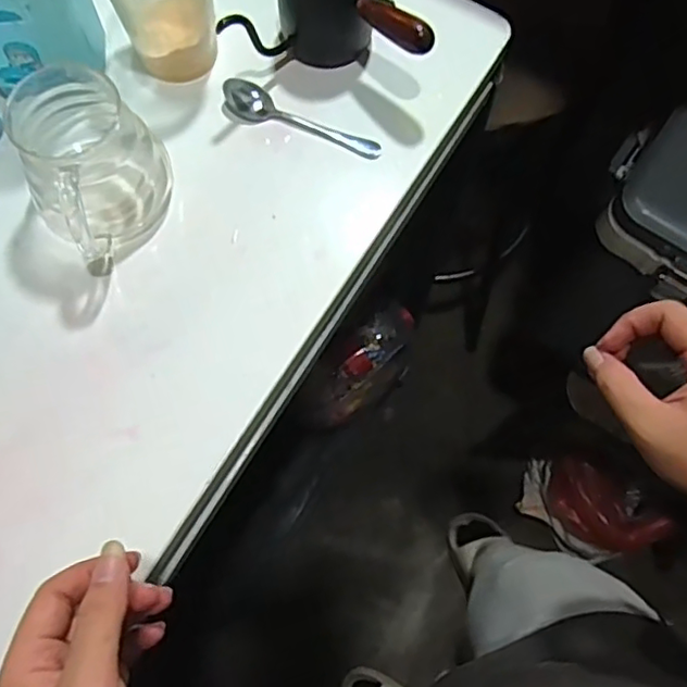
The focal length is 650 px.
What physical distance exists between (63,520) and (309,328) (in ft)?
0.71

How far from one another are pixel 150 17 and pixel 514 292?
107.6cm

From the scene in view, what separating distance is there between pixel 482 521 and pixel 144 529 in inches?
39.27

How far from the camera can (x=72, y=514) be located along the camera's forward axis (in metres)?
0.45

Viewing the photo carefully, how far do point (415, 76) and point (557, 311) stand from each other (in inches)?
37.52

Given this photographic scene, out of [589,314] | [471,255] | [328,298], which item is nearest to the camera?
[328,298]

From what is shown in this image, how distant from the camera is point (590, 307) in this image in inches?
54.36

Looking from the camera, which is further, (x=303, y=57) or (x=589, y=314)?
(x=589, y=314)

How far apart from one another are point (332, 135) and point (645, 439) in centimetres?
33.7

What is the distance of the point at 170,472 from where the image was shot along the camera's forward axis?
451 mm

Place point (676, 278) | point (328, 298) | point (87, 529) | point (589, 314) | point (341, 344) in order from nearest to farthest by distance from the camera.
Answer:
1. point (87, 529)
2. point (328, 298)
3. point (676, 278)
4. point (341, 344)
5. point (589, 314)

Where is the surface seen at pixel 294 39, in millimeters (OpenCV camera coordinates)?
(-41, -251, 540)

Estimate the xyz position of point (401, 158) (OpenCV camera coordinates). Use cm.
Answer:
(4.7, -15.1, 53.2)

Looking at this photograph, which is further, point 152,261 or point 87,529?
point 152,261

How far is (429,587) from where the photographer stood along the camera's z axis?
1344mm

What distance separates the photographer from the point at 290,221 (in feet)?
1.70

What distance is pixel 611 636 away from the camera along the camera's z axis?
53.1 centimetres

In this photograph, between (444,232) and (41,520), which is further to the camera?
(444,232)

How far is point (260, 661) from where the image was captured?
1.15m

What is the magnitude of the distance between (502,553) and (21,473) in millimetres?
557

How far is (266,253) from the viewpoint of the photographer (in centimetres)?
51.1

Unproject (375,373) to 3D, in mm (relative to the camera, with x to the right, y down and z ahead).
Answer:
(54, 50, 1099)

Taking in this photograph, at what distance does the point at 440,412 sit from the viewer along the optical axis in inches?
57.67
